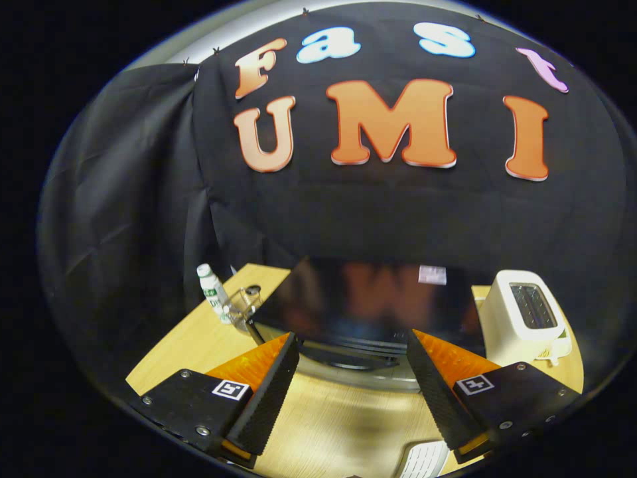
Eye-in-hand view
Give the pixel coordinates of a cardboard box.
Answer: no cardboard box in view
